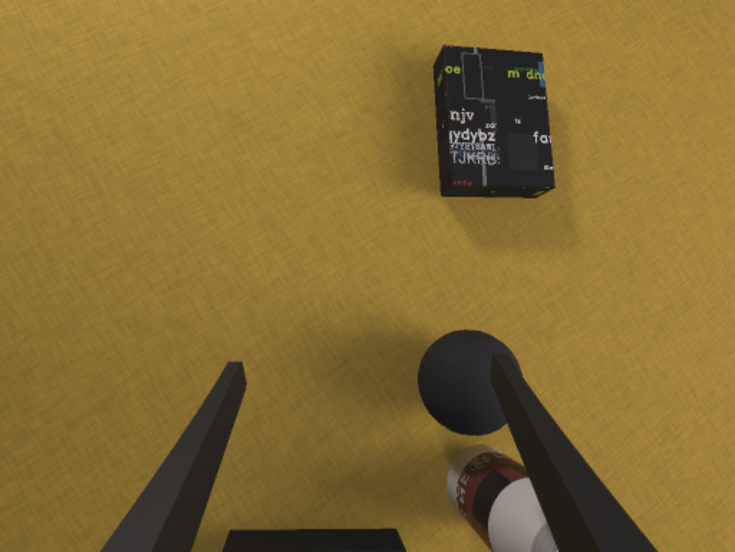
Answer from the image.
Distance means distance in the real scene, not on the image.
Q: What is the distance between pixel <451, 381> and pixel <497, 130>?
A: 0.159 m
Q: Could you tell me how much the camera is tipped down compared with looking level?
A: 78°
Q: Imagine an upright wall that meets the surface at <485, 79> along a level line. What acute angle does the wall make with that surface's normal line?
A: 0°
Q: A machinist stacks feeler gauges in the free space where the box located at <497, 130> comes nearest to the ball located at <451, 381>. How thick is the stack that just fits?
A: 0.087 m
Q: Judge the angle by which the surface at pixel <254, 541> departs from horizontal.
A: 90°
